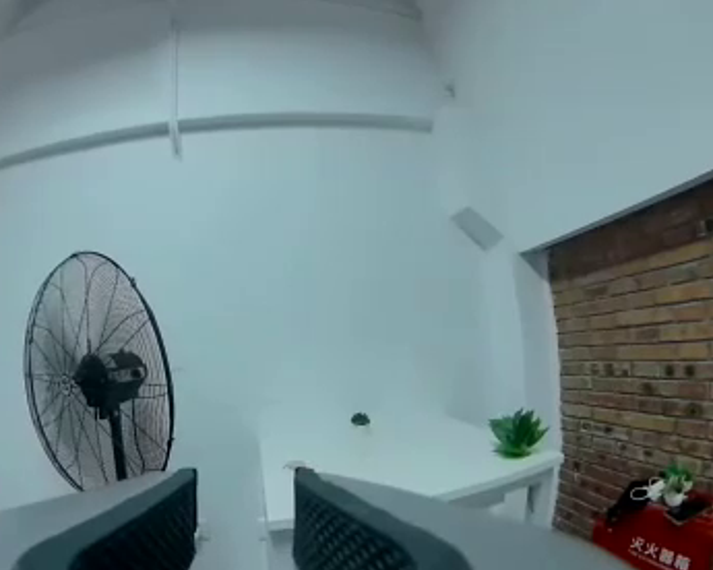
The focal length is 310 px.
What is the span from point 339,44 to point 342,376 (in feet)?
5.30

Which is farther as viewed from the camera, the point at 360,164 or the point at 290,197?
the point at 360,164

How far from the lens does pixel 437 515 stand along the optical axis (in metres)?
0.08

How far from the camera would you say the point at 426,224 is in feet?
4.74

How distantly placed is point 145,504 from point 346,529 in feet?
0.20

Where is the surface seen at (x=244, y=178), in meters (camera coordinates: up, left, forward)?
(0.454, 0.439, 1.216)

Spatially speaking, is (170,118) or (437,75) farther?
(437,75)

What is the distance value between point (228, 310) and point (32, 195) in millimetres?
1086

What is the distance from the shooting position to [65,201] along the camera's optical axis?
36.85 inches

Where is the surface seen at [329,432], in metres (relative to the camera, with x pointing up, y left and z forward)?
(-0.555, 0.079, 1.112)

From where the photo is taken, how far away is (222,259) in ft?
3.68

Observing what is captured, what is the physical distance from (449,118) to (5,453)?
2.49 meters

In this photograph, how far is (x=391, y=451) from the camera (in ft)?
2.95

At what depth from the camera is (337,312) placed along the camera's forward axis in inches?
48.33

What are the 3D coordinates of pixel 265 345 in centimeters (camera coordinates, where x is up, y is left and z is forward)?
(-22.7, 33.0, 111.0)

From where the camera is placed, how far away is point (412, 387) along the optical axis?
4.159ft

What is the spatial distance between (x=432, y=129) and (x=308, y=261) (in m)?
0.94

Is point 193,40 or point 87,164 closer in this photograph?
point 87,164

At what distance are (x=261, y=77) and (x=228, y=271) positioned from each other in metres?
0.94

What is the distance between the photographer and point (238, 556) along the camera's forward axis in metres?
0.90

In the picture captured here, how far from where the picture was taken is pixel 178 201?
1.11m
